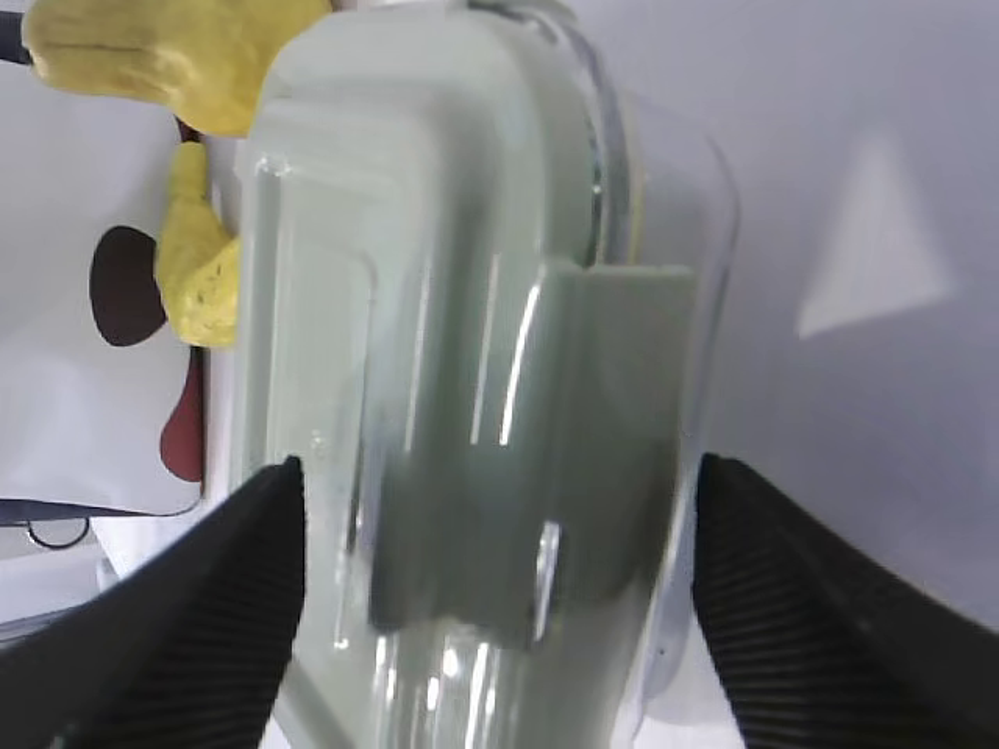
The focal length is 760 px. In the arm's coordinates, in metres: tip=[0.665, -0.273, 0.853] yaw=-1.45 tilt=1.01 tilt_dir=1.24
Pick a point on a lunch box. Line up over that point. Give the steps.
Lunch box: pixel (470, 392)
Where the gripper would land: (495, 507)
Offset right in the image ~ 0.012 m, after correcting for the viewing angle (in raw pixels, the point is left of the landing spot)
Offset up in the image ~ 0.020 m
Image right, in the arm's axes = (cos(yaw), sin(yaw)) = (cos(-1.45), sin(-1.45)) = (0.121, -0.993)
Image up, in the arm's axes = (-sin(yaw), cos(yaw)) = (0.993, 0.121)
Move = offset right * image right + offset up * image up = 0.012 * (0.121, -0.993) + 0.020 * (0.993, 0.121) = (0.021, -0.009) m
Target = tip + move = (0.665, -0.273) + (0.021, -0.009) = (0.686, -0.282) m
Length of the move = sqrt(0.021**2 + (-0.009)**2) = 0.023 m
Lined up before the move (within 0.02 m)? 0.023 >= 0.02, so no
